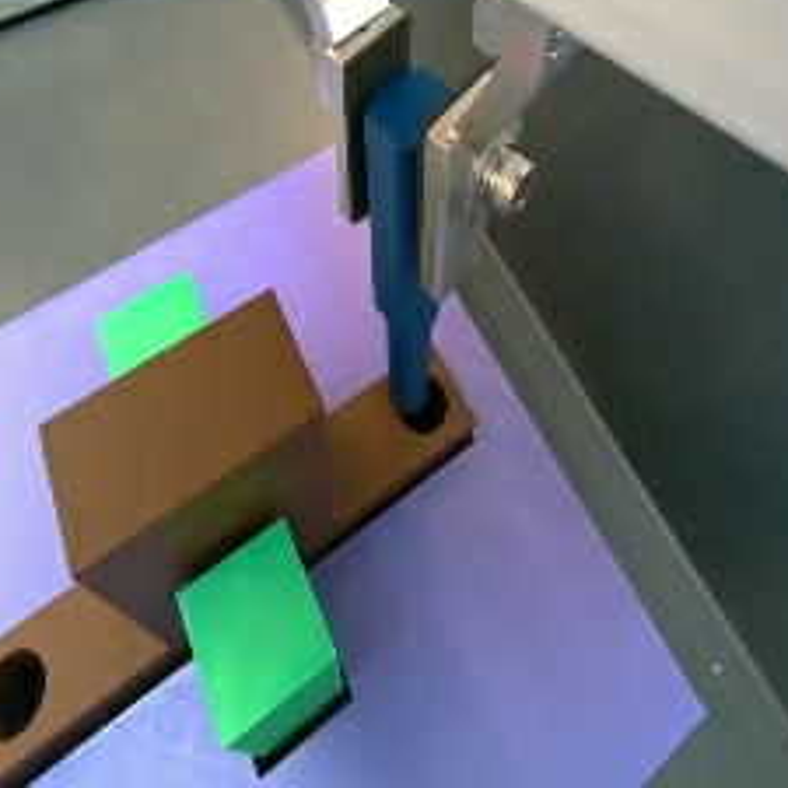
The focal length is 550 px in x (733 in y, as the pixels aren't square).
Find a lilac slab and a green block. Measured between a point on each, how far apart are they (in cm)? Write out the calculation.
Lilac slab: pixel (488, 632), depth ~ 18.5 cm
Green block: pixel (264, 656), depth ~ 13.1 cm
Gap across the image ~ 6.7 cm
Depth gap = 18.5 - 13.1 = 5.4 cm
Straight-line distance = sqrt(gap across the image**2 + depth gap**2) = sqrt(6.7**2 + 5.4**2) = 8.6 cm
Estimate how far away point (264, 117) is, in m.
0.35
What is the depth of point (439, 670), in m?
0.18
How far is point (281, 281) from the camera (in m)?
0.24
